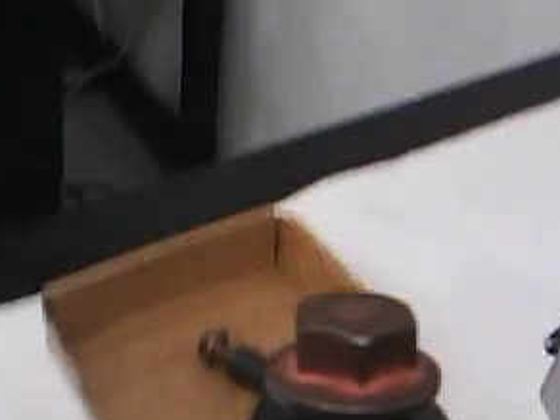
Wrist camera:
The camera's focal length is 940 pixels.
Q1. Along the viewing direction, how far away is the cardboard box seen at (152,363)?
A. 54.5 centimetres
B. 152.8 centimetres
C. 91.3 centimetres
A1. A.

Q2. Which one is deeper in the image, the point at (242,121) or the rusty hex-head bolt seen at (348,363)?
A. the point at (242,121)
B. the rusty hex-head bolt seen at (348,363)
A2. A.

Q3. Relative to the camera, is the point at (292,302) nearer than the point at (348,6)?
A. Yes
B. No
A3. A.

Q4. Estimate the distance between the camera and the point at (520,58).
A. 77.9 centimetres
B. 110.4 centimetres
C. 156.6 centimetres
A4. B.

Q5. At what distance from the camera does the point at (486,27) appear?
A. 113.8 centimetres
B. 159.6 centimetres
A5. A.

